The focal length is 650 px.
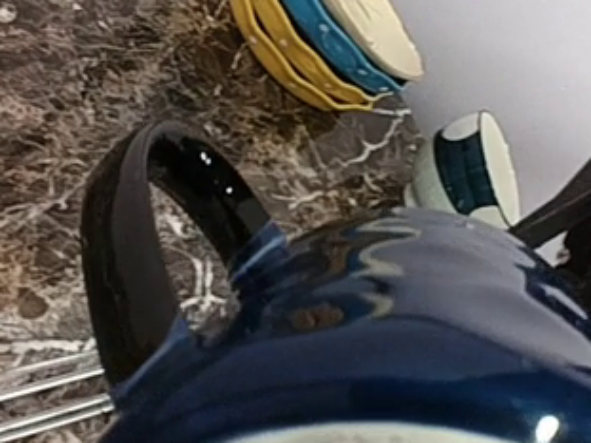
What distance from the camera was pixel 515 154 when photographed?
72.5 centimetres

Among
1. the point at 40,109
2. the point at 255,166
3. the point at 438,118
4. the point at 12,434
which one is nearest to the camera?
the point at 12,434

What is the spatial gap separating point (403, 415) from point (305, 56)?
1.515 ft

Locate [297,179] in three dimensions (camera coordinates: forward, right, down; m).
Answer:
(0.503, 0.001, -0.032)

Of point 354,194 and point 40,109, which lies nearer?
point 40,109

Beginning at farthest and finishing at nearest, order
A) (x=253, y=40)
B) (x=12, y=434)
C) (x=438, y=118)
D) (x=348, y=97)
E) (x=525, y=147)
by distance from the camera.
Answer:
1. (x=438, y=118)
2. (x=525, y=147)
3. (x=348, y=97)
4. (x=253, y=40)
5. (x=12, y=434)

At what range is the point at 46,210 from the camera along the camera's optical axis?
328 mm

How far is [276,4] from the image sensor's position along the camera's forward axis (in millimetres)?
481

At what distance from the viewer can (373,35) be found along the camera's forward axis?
0.587m

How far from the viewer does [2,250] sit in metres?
0.300

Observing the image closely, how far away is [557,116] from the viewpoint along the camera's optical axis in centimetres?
68.7

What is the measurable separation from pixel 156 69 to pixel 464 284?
0.384 m

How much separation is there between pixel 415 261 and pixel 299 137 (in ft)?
1.446

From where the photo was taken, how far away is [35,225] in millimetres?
319

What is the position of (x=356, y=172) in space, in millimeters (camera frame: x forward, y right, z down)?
(571, 53, -43)

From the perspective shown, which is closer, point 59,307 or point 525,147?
point 59,307

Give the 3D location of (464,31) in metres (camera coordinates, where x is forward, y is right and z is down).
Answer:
(0.723, 0.195, -0.223)

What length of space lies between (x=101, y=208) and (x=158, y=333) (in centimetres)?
2.4

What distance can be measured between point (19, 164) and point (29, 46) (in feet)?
0.256

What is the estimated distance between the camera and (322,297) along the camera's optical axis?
0.259ft

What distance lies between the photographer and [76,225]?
339 millimetres

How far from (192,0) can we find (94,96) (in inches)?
5.97

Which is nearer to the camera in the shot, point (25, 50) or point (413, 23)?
point (25, 50)
